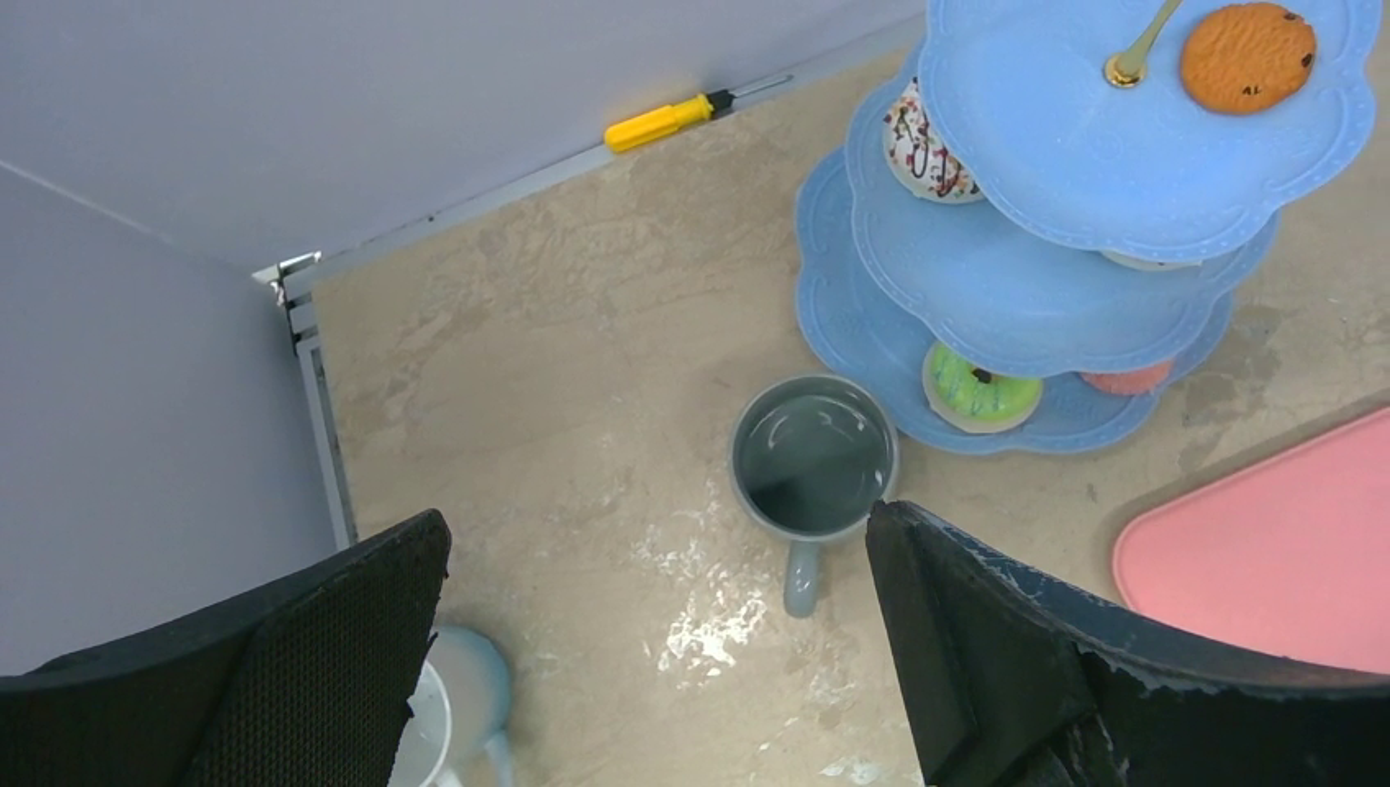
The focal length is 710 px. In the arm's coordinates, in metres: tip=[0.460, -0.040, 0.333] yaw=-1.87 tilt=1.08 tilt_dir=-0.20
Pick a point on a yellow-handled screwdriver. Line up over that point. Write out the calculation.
Yellow-handled screwdriver: at (663, 122)
Where the gripper would land: (780, 554)
Gap right in the image ≈ -0.078 m
Gap up in the image ≈ 0.315 m
Image right, in the arm's axes = (cos(yaw), sin(yaw)) = (cos(-1.87), sin(-1.87)) = (-0.295, -0.956)
Image up, in the arm's axes = (-sin(yaw), cos(yaw)) = (0.956, -0.295)
Move = gap right · image right + gap up · image up = -0.078 · (-0.295, -0.956) + 0.315 · (0.956, -0.295) = (0.324, -0.018) m
Target = tip + move = (0.460, -0.040) + (0.324, -0.018) = (0.784, -0.058) m
Distance to move = √(0.324² + (-0.018)²) = 0.324 m
Already lined up (within 0.02 m)? 0.324 ≥ 0.02, so no
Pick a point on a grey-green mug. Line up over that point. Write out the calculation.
Grey-green mug: at (813, 446)
Where the gripper would land: (780, 554)
Gap right in the image ≈ 0.024 m
Gap up in the image ≈ 0.066 m
Image right, in the arm's axes = (cos(yaw), sin(yaw)) = (cos(-1.87), sin(-1.87)) = (-0.295, -0.956)
Image up, in the arm's axes = (-sin(yaw), cos(yaw)) = (0.956, -0.295)
Move = gap right · image right + gap up · image up = 0.024 · (-0.295, -0.956) + 0.066 · (0.956, -0.295) = (0.056, -0.042) m
Target = tip + move = (0.460, -0.040) + (0.056, -0.042) = (0.516, -0.082) m
Distance to move = √(0.056² + (-0.042)²) = 0.070 m
Already lined up (within 0.02 m)? 0.070 ≥ 0.02, so no
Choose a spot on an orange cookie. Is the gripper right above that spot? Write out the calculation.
Orange cookie: at (1253, 45)
Where the gripper would land: (780, 554)
Gap right in the image ≈ 0.188 m
Gap up in the image ≈ 0.171 m
Image right, in the arm's axes = (cos(yaw), sin(yaw)) = (cos(-1.87), sin(-1.87)) = (-0.295, -0.956)
Image up, in the arm's axes = (-sin(yaw), cos(yaw)) = (0.956, -0.295)
Move = gap right · image right + gap up · image up = 0.188 · (-0.295, -0.956) + 0.171 · (0.956, -0.295) = (0.108, -0.230) m
Target = tip + move = (0.460, -0.040) + (0.108, -0.230) = (0.568, -0.270) m
Distance to move = √(0.108² + (-0.230)²) = 0.254 m
Lined up (within 0.02 m)? 0.254 ≥ 0.02, so no
